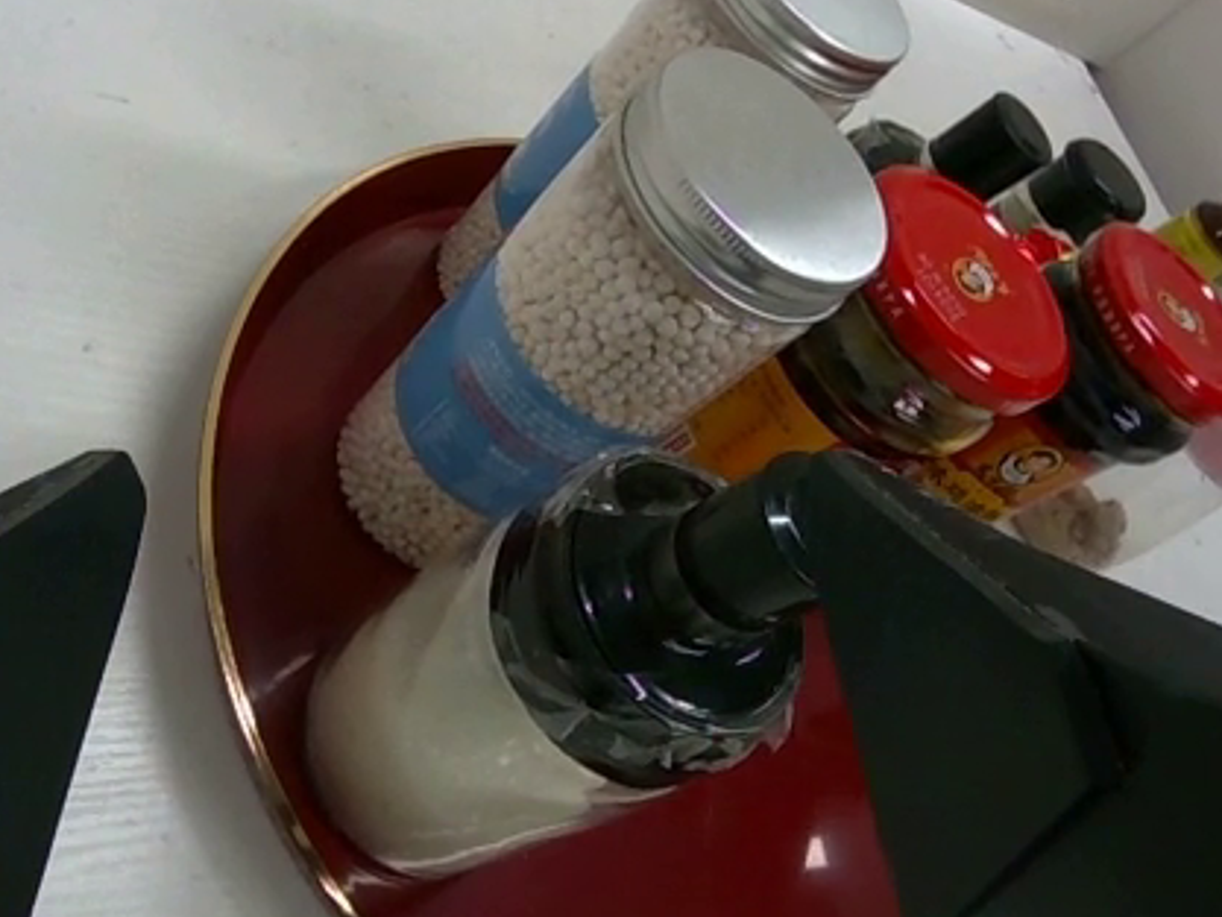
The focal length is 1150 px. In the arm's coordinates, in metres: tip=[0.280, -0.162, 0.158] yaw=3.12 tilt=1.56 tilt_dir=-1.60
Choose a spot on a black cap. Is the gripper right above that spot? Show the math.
Black cap: pixel (613, 613)
Where the gripper would land: (130, 782)
Error right in the image ≈ 0.045 m
Error up in the image ≈ 0.005 m
Image right, in the arm's axes = (cos(yaw), sin(yaw)) = (cos(3.12), sin(3.12)) = (-1.000, 0.022)
Image up, in the arm's axes = (-sin(yaw), cos(yaw)) = (-0.022, -1.000)
Move = error right × image right + error up × image up = 0.045 × (-1.000, 0.022) + 0.005 × (-0.022, -1.000) = (-0.045, -0.004) m
New position = tip + move = (0.280, -0.162) + (-0.045, -0.004) = (0.235, -0.166) m
Length of the move = √((-0.045)² + (-0.004)²) = 0.045 m
Lined up (within 0.02 m)? 0.045 ≥ 0.02, so no
